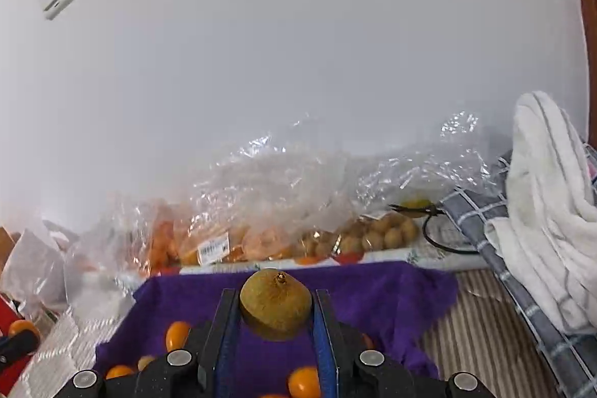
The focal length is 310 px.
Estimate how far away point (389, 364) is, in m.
0.074
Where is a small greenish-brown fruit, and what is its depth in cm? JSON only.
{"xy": [276, 305], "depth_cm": 10.8}
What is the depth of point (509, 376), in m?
0.182
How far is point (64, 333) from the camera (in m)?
0.418
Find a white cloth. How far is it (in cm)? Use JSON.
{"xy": [544, 233], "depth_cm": 19.3}
